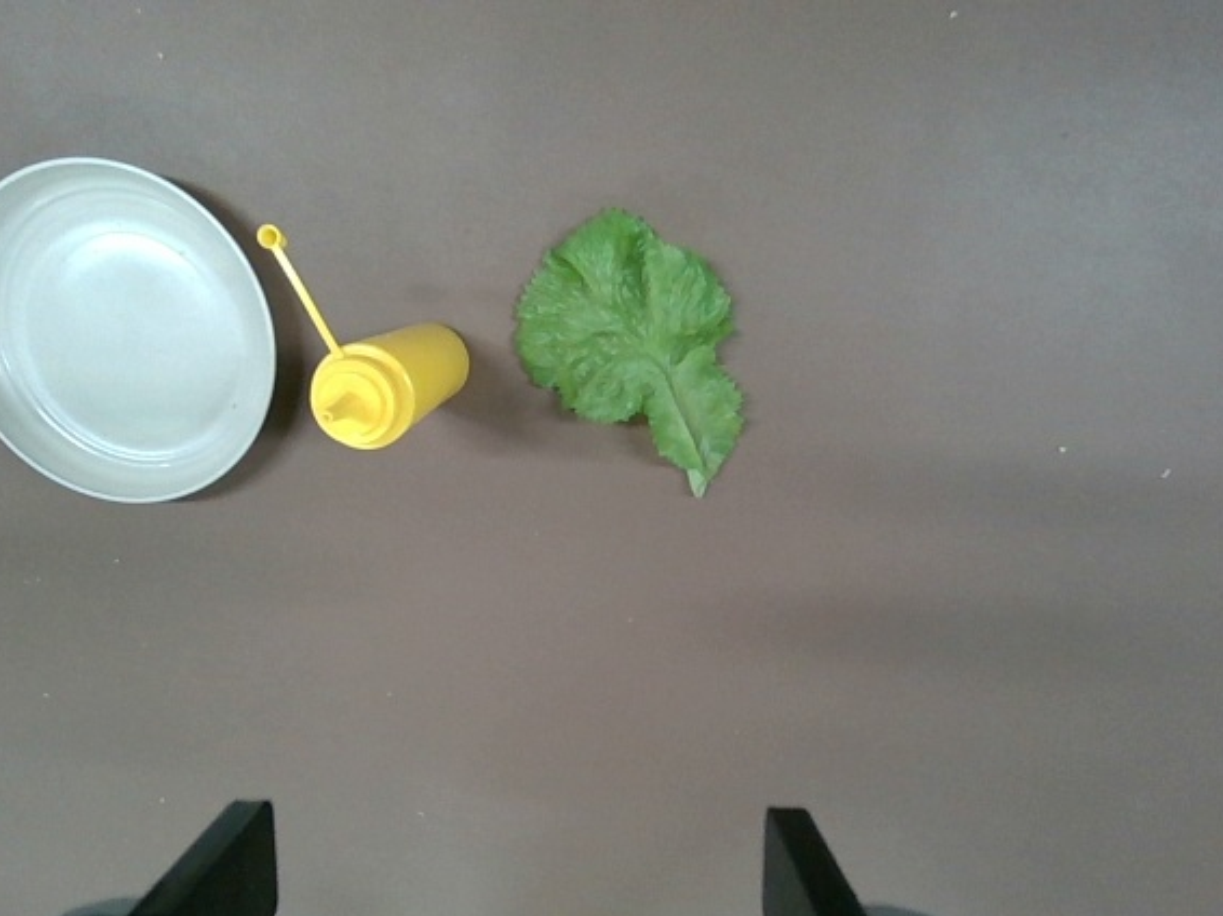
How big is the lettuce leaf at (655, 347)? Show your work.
Actual size ≈ 14.2 cm
Opposite edges: (539, 267), (740, 405)
Size in pixels = √((740 - 539)² + (405 - 267)²) = 244 px
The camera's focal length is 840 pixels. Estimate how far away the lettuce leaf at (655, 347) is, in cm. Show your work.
Distance from the camera = focal length × actual size / size in pixels = 840 × 14.2 / 244 = 48.9 cm
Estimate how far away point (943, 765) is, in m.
0.564
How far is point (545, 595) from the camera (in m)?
0.544
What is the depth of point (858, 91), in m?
0.448
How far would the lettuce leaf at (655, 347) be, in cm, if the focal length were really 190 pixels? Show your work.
Distance from the camera = focal length × actual size / size in pixels = 190 × 14.2 / 244 = 11.1 cm
